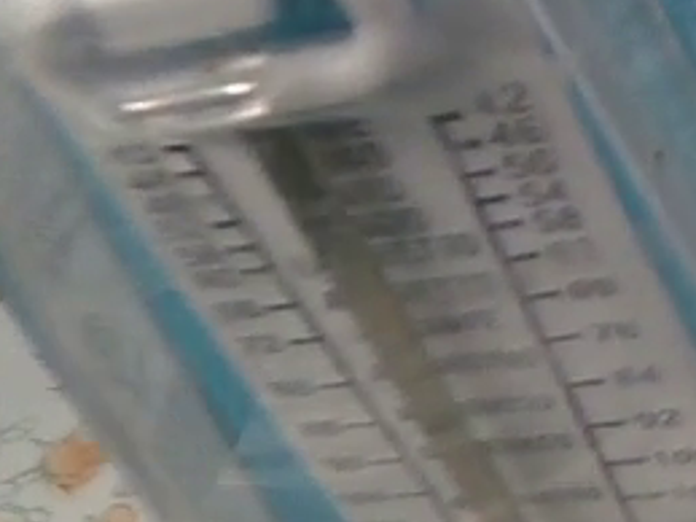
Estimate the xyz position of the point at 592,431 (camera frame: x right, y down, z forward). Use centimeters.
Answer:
(1.7, 1.2, 8.0)

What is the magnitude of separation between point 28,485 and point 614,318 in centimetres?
27.6

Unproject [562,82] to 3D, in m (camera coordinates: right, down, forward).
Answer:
(0.011, -0.009, 0.059)

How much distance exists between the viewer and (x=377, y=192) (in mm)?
65

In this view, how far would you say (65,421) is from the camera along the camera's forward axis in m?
0.331

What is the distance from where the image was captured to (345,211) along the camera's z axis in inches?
2.63

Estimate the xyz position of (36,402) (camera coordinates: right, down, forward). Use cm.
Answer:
(-8.2, 3.9, 34.1)

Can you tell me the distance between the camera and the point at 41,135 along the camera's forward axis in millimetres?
66

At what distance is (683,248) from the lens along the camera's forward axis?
0.223 feet

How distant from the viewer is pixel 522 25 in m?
0.057

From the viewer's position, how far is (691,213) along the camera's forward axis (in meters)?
0.068

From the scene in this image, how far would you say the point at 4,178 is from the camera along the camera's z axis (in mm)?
68

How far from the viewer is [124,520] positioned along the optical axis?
0.302 meters
